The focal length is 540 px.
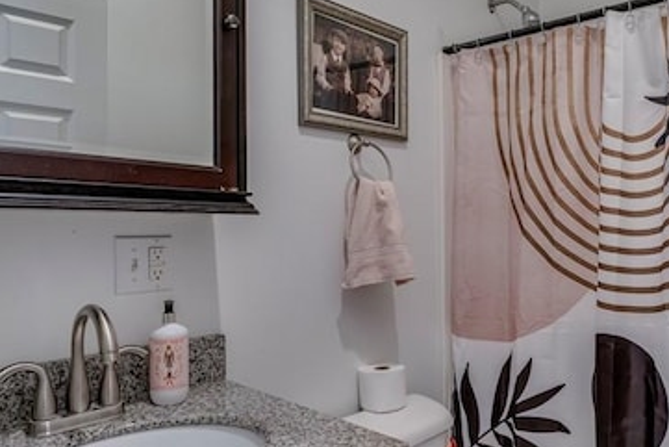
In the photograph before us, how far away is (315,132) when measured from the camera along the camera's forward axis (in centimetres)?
144

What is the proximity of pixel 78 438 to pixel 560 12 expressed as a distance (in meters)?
2.21

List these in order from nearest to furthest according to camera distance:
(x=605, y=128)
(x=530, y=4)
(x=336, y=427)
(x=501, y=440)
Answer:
(x=336, y=427) < (x=605, y=128) < (x=501, y=440) < (x=530, y=4)

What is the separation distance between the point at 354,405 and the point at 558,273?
0.69 m

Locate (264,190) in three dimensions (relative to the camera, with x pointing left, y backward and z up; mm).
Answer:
(159, -1329, 78)

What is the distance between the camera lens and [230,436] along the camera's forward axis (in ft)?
3.28

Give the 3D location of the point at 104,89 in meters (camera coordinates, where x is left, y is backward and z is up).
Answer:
(0.42, -1.09, 0.25)

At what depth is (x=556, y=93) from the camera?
1488 mm

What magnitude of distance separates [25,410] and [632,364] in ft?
4.29

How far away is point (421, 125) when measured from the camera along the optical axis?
174cm

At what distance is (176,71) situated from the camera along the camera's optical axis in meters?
1.17

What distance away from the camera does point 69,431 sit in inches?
38.1

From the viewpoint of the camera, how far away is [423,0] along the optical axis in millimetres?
1739

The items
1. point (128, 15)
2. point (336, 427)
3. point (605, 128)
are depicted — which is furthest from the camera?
point (605, 128)

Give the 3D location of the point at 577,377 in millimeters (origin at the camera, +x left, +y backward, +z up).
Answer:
(-685, -1427, -434)

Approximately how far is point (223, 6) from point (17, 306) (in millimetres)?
702

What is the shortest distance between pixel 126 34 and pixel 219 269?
51 centimetres

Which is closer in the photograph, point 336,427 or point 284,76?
point 336,427

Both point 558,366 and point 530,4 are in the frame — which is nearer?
point 558,366

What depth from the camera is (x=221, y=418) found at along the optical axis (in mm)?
1015

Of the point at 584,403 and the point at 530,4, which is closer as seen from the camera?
the point at 584,403

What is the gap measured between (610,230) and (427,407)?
692mm

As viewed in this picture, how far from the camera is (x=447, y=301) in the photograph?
1.78 m
